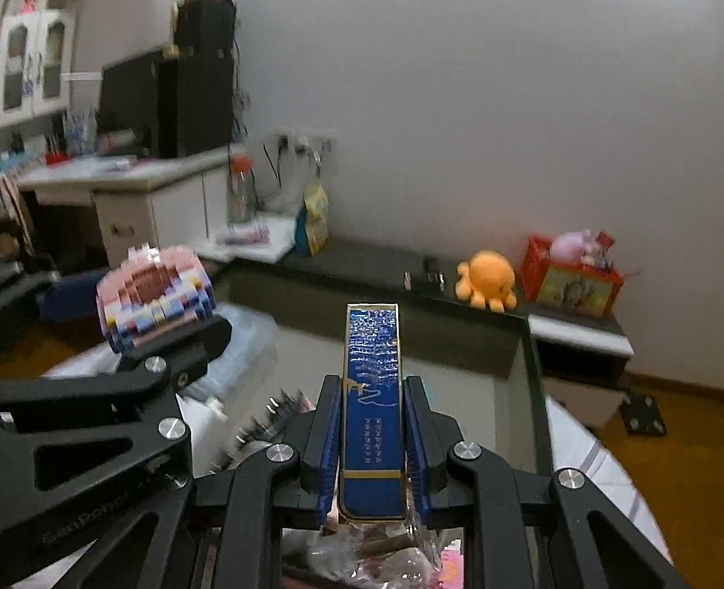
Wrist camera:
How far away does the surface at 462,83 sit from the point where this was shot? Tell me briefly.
94.5cm, roughly.

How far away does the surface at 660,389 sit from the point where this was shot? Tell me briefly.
120.6cm, roughly.

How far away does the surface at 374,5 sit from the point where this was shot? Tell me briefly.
87.2cm, roughly.

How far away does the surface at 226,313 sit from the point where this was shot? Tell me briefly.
27.3cm, roughly.

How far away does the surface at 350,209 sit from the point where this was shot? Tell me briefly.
125.8cm, roughly.

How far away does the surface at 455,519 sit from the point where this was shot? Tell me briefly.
6.3cm, roughly.

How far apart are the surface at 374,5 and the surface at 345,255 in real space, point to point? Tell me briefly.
Around 89.9cm, point to point.

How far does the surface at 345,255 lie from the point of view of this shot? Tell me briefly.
Close to 118.8cm.

